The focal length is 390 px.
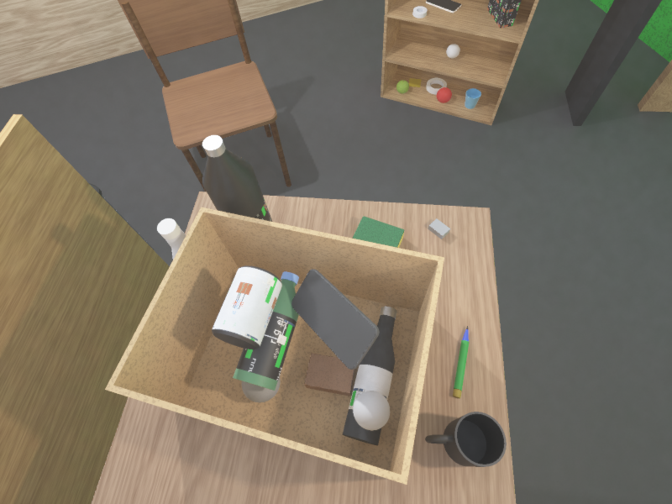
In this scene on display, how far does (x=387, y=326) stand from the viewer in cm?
70.9

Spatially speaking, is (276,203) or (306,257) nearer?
(306,257)

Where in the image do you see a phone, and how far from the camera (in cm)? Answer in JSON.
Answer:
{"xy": [334, 319], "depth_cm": 58.4}

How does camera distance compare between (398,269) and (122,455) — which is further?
(122,455)

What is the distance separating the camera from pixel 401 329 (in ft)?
2.46

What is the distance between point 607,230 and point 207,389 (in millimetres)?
1862

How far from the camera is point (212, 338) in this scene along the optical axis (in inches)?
30.07

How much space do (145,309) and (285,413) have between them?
79.9cm

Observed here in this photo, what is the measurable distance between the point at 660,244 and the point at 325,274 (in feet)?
5.84

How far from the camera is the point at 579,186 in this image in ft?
6.28

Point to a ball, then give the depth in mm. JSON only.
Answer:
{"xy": [371, 410], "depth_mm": 576}

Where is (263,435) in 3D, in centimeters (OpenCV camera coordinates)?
(-8.9, 22.4, 47.6)

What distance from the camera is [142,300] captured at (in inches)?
49.42

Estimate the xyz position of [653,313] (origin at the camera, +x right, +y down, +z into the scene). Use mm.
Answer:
(1295, 252, 1593)

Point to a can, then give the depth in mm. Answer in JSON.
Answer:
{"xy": [248, 307], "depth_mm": 563}

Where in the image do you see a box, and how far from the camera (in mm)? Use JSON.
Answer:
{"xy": [328, 375], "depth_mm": 682}

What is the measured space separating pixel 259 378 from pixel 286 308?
0.12m

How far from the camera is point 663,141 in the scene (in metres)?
2.02

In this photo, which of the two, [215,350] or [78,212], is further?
[78,212]

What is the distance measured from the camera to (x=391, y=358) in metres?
0.68

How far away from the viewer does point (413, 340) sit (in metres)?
0.74
